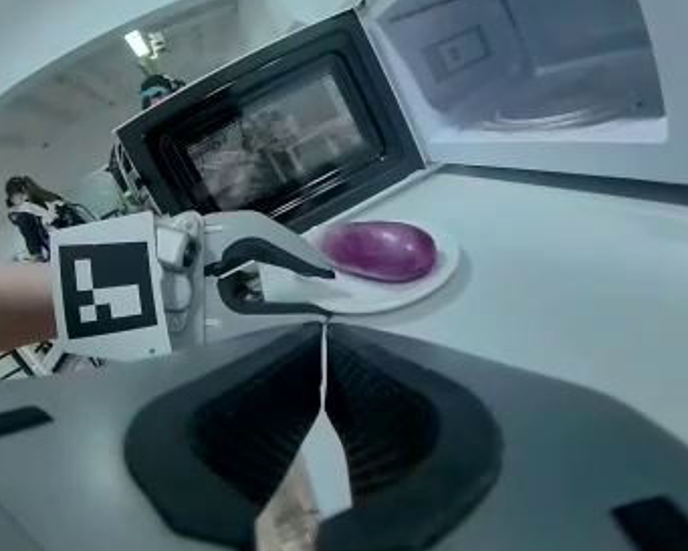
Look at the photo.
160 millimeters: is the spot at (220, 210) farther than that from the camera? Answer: yes
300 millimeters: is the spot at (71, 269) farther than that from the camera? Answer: no
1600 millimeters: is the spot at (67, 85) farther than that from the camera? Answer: yes
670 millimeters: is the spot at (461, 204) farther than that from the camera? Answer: no
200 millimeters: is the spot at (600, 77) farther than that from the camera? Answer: yes
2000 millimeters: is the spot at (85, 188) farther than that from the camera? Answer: yes
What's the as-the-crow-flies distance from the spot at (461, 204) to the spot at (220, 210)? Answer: 300 millimeters
